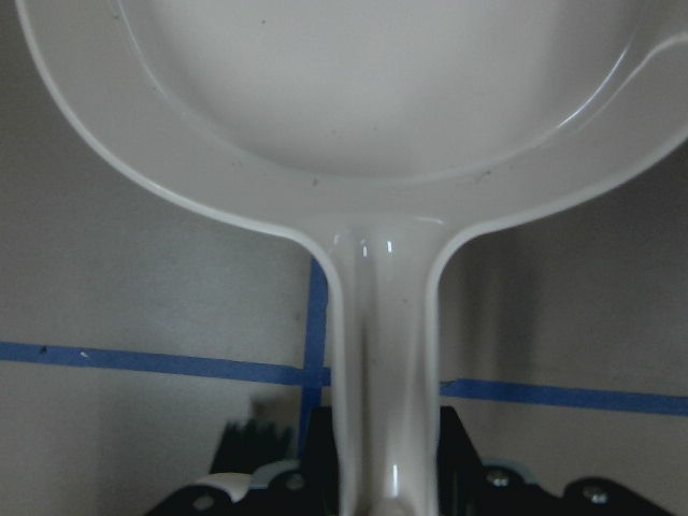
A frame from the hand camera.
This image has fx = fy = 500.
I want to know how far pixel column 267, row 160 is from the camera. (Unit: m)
0.193 m.
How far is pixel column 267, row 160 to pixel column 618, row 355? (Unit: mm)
189 mm.
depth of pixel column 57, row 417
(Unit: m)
0.256 m.
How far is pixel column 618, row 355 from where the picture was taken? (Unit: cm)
24.0 cm.
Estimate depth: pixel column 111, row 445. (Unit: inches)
10.1 in.
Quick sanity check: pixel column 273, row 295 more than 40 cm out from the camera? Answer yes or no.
No.
